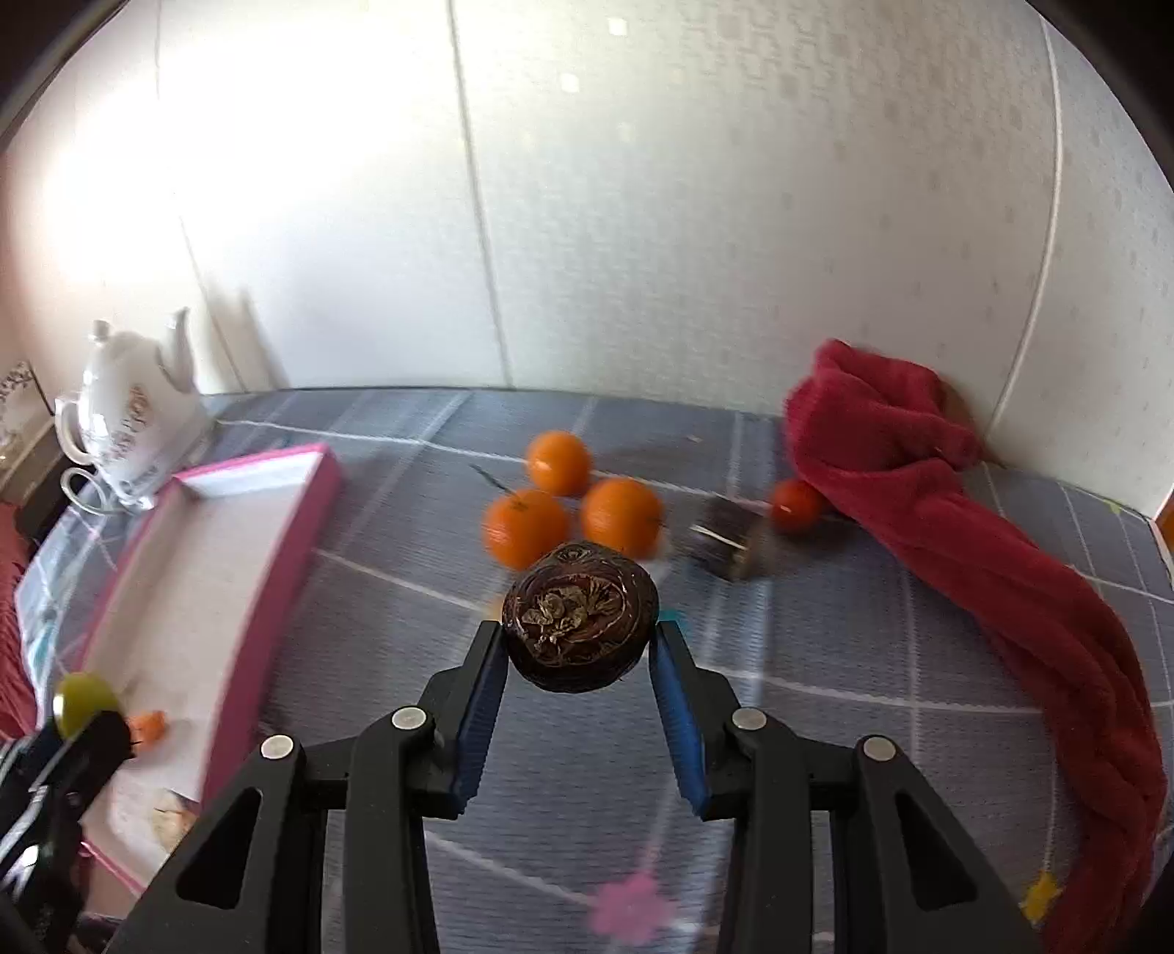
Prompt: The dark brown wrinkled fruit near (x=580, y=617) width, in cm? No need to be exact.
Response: 4 cm

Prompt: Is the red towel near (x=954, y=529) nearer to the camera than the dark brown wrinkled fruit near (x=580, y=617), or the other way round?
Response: The dark brown wrinkled fruit

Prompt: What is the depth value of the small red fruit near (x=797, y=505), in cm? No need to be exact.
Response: 21 cm

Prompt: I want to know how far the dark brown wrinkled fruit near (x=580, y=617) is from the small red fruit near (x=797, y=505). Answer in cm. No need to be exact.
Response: 15 cm

